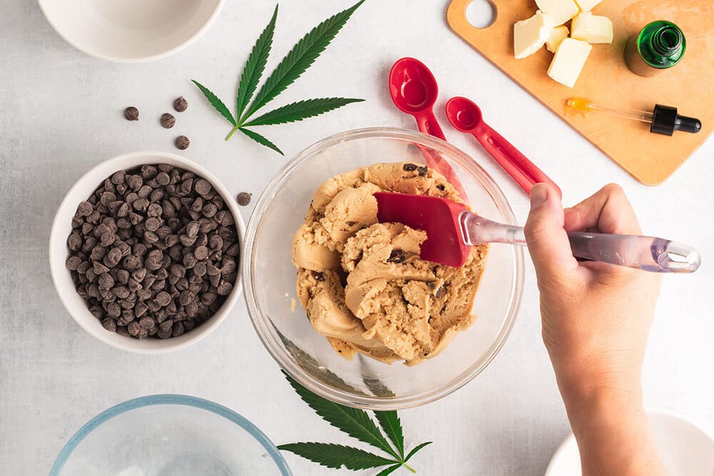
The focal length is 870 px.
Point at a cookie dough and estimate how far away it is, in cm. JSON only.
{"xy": [380, 270], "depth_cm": 60.5}
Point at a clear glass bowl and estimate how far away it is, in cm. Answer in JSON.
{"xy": [315, 346], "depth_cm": 65.7}
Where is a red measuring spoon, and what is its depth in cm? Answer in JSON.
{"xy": [420, 106], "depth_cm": 71.8}
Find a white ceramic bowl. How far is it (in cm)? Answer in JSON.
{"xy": [63, 253], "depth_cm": 66.6}
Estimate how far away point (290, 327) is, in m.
0.657
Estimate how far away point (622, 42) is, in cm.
73.4
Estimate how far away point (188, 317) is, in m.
0.670
